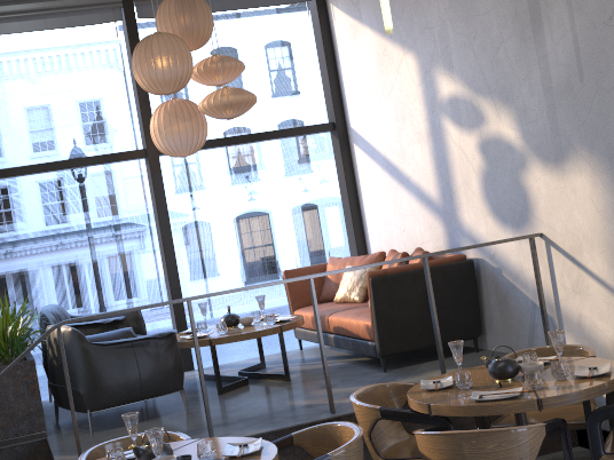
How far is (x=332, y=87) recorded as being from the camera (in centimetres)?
959

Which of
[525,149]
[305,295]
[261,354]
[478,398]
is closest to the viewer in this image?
[478,398]

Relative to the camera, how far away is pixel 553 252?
6.55 metres

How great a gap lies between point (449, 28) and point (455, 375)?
2878 millimetres

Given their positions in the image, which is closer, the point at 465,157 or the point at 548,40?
the point at 548,40

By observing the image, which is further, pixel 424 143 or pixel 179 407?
pixel 424 143

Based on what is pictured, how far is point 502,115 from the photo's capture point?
6.88 m

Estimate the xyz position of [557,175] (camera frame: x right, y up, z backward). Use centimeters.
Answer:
(155, 34, -637)

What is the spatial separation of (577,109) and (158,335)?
3.08m

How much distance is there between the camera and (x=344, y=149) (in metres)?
9.60

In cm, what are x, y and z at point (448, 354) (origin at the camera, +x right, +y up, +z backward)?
(107, -94, -773)

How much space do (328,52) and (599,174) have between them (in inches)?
164

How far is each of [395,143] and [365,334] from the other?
74.2 inches

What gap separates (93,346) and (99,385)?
262 millimetres

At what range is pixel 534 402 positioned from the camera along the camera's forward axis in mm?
4716

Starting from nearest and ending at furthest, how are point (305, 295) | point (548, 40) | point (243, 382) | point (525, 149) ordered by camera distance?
point (548, 40) → point (525, 149) → point (243, 382) → point (305, 295)

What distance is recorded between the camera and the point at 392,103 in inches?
336

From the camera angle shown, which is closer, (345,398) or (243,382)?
(345,398)

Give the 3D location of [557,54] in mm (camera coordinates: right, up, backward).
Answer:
(1499, 1054, -6155)

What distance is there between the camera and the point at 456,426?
636 centimetres

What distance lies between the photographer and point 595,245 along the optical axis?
20.1 feet

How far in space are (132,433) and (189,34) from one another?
4148mm

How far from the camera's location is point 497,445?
14.0 ft
